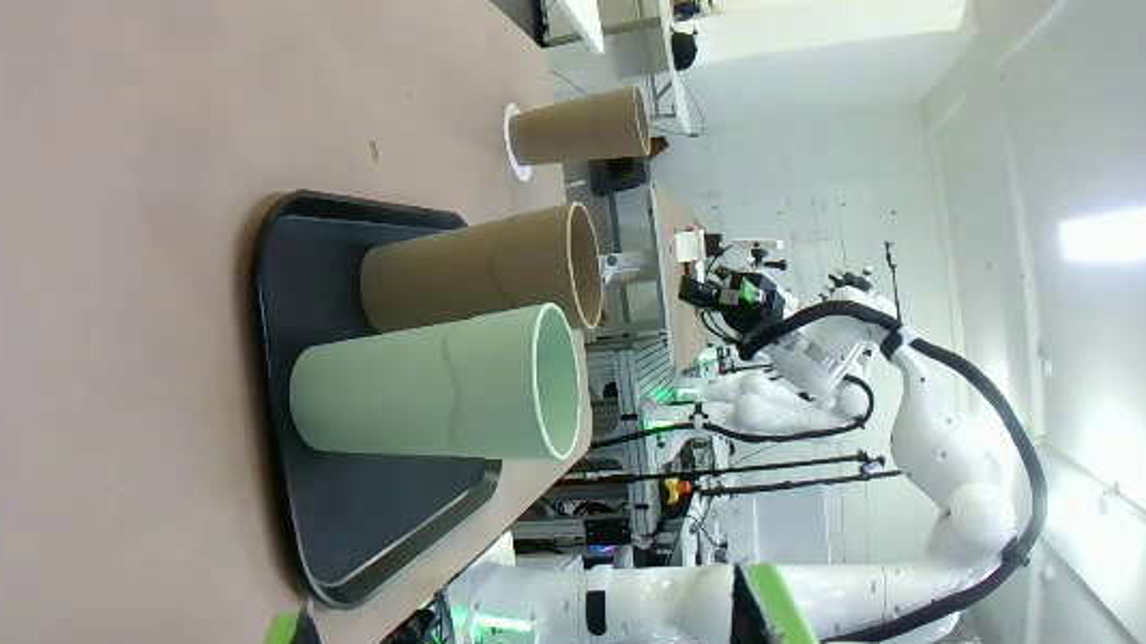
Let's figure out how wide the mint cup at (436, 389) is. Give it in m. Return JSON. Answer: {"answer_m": 0.071}
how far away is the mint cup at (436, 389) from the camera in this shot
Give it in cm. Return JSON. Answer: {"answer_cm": 39.8}
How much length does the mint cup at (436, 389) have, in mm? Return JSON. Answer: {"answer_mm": 171}
